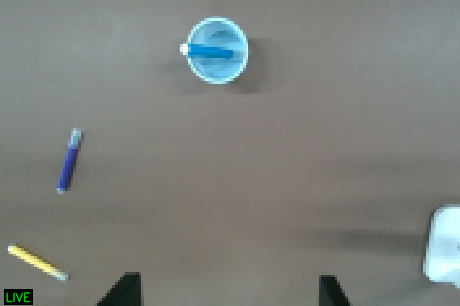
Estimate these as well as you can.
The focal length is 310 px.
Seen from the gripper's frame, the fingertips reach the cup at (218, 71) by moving 4.8 cm to the left, 19.2 cm up and 39.5 cm forward.
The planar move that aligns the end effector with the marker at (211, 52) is 5.0 cm to the left and 20.2 cm up.
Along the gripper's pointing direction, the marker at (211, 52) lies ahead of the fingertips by 31.5 cm.
